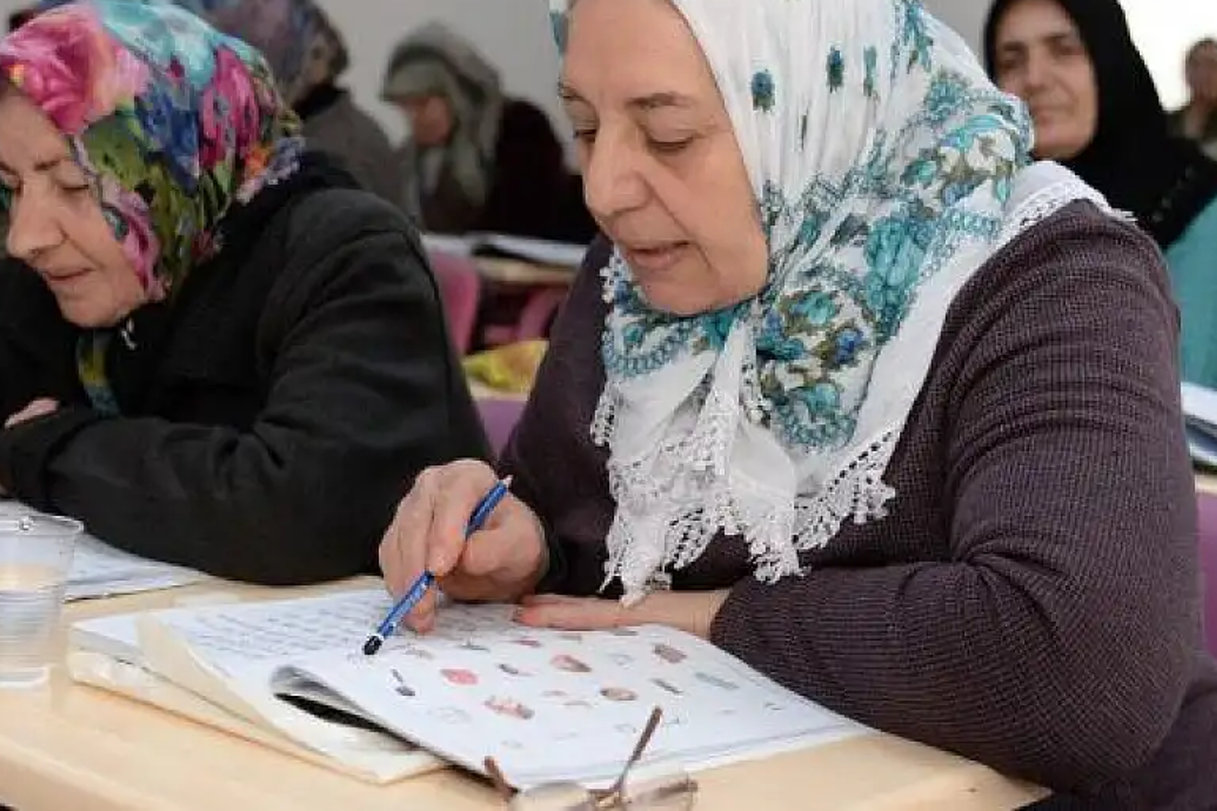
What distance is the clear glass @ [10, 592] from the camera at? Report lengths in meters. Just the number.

1.51

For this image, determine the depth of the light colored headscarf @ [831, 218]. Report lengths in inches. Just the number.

66

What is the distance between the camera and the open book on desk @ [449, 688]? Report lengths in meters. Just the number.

1.43

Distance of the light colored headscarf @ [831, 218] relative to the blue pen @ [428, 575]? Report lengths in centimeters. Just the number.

30

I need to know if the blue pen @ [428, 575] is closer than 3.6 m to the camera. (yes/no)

Yes.

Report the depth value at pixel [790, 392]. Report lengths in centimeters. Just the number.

164

